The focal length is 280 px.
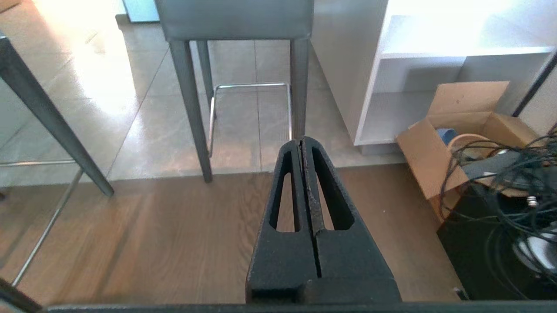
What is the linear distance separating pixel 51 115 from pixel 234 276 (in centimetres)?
69.1

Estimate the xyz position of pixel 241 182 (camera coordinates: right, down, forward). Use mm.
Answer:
(-158, 98, 1106)

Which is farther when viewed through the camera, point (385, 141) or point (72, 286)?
point (385, 141)

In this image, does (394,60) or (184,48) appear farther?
(394,60)

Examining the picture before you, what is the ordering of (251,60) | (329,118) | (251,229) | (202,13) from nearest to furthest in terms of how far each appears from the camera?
(202,13)
(251,229)
(329,118)
(251,60)

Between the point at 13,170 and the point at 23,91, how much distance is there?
677mm

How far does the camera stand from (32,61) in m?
1.827

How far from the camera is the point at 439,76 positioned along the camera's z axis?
130.6cm

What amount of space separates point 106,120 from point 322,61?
46.09 inches

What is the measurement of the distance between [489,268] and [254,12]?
2.872 feet

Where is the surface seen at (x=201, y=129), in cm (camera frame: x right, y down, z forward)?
(-27.0, -9.3, 94.2)

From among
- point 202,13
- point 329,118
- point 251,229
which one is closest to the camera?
point 202,13

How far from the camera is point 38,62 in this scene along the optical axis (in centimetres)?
181.8

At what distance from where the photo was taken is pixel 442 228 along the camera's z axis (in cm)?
90.7

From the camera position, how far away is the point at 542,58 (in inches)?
36.59

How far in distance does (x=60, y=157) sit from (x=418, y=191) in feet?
4.892

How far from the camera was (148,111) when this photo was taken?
144.4 cm

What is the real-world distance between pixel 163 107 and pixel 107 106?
29.7cm

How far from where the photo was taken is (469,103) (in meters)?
1.001

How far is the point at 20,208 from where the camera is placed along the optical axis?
1.004 meters

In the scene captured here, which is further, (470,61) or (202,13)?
(470,61)

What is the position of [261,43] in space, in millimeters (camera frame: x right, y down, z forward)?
(-145, -839, 2053)

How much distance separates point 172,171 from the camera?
1147 millimetres
